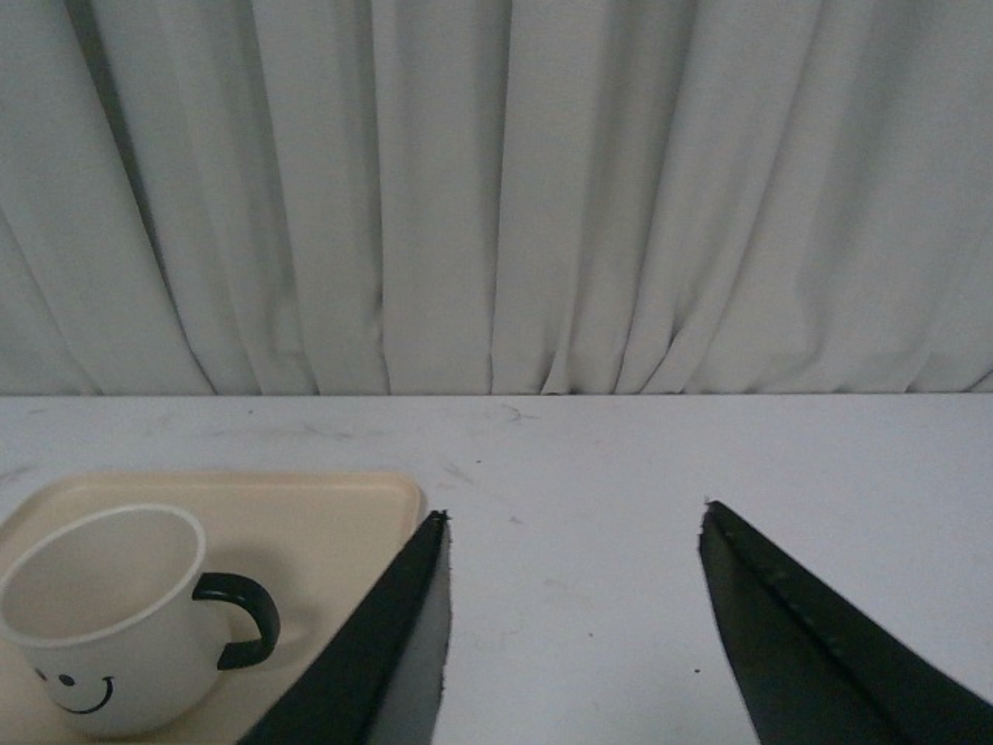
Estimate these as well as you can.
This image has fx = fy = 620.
Which direction, up or down in its own view, must the hand go to point right at the mug located at (x=112, y=666)?
down
Should the jaws be shifted right to match up with the mug located at (x=112, y=666)? Yes or no?
no
Ignoring left-right and up-down, how far ahead of the fingers along the gripper's axis is the mug located at (x=112, y=666), in metres?
~0.102 m
